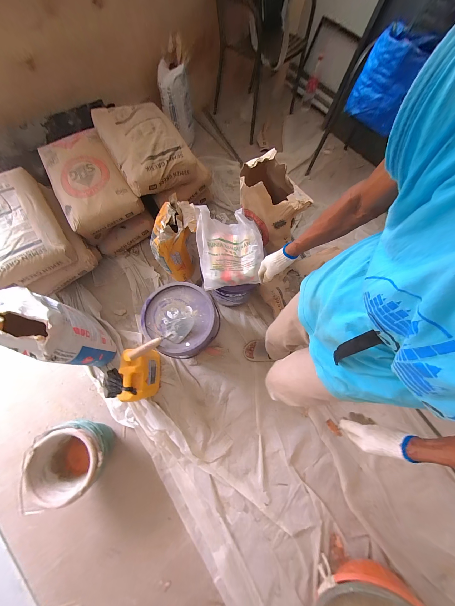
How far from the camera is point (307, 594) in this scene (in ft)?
2.634

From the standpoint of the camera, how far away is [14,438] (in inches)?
37.18

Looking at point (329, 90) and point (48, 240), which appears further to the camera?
point (329, 90)

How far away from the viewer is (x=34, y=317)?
2.128 ft

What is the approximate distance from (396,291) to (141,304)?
3.966 ft

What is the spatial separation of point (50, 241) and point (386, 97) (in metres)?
1.623

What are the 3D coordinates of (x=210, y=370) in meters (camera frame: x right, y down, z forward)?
(-0.095, 0.370, 1.094)

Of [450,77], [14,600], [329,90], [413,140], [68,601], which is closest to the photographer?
[450,77]

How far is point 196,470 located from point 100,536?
1.483ft

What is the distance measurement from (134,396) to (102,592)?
2.572ft

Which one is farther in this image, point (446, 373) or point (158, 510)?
point (158, 510)

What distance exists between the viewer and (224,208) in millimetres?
1393

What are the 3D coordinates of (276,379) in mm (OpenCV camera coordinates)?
(148, 228, 598)

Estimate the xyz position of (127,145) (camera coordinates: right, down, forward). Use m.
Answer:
(-0.513, -0.812, 1.026)

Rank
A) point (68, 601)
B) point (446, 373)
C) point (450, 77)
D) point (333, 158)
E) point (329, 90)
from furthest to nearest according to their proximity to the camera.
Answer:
point (329, 90) → point (333, 158) → point (68, 601) → point (446, 373) → point (450, 77)

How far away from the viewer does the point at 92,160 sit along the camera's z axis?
1.019 m

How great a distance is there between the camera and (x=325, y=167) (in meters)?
1.467

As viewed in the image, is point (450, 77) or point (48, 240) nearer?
point (450, 77)

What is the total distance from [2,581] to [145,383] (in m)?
1.176

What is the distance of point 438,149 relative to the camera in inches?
5.92

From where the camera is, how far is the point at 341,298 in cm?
39.2

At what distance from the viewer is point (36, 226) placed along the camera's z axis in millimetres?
892

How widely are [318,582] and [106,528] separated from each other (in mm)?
889
